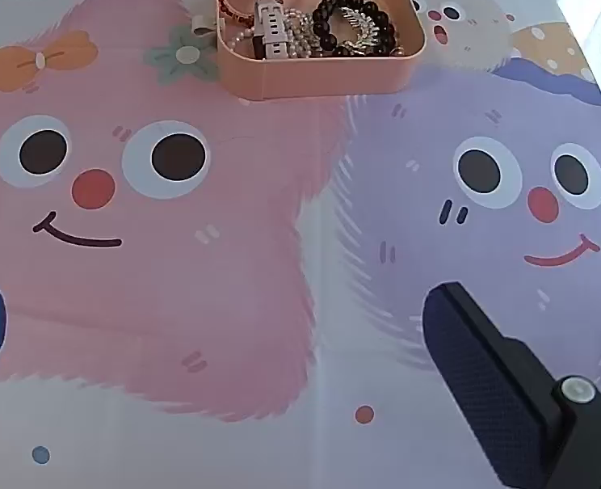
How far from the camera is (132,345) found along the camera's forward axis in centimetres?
31.7

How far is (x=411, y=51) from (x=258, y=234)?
213 millimetres

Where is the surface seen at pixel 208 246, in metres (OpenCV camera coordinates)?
(-0.065, 0.002, 0.347)

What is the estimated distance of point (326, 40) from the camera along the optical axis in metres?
0.40

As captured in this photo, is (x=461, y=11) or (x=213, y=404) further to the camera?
(x=461, y=11)

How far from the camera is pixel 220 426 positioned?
308 millimetres

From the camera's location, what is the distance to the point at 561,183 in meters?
0.40

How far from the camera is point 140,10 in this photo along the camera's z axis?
418 millimetres

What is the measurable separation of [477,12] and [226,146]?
1.041ft

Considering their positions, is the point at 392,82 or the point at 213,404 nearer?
the point at 213,404

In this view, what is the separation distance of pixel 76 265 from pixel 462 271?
0.28m

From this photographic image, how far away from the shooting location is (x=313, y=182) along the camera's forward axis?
1.235 ft

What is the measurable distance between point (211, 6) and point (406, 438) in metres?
0.41

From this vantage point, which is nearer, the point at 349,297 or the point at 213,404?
the point at 213,404

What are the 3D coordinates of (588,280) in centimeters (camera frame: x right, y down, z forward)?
(24.7, 4.3, 37.5)

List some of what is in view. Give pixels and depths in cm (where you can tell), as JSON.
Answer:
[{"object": "black bead bracelet", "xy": [355, 22]}, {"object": "pink tray", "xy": [314, 86], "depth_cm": 39.1}, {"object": "cartoon-printed table", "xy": [229, 313], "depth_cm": 33.4}]

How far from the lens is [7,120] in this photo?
360 mm

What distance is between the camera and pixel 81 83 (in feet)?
1.25
